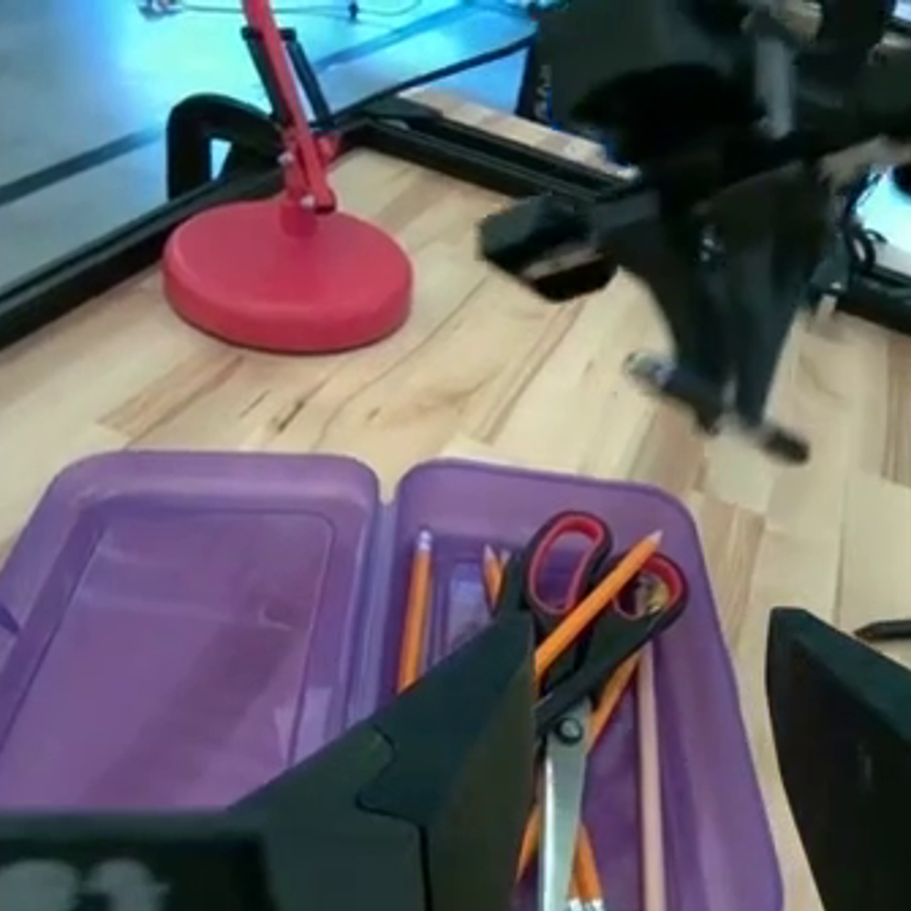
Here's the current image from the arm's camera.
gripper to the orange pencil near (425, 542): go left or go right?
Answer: left
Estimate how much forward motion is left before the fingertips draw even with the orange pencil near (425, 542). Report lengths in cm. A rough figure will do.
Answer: 28 centimeters
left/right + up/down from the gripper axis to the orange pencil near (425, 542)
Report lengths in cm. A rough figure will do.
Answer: left by 8 centimeters, down by 10 centimeters
